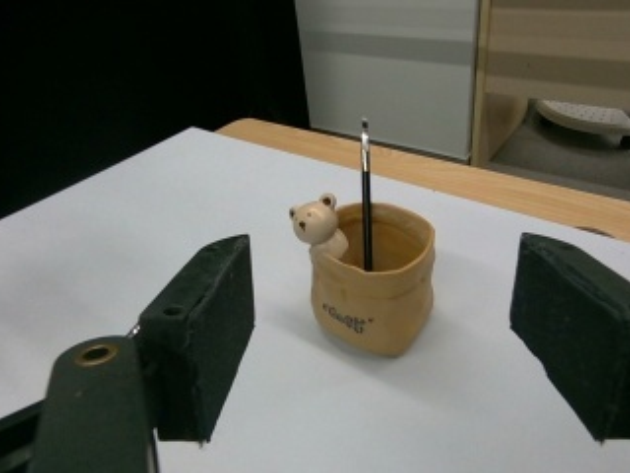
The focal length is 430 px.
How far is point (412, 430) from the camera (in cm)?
24.1
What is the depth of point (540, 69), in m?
1.304
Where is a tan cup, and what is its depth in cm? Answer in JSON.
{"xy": [371, 306], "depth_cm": 25.2}
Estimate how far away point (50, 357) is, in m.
0.311
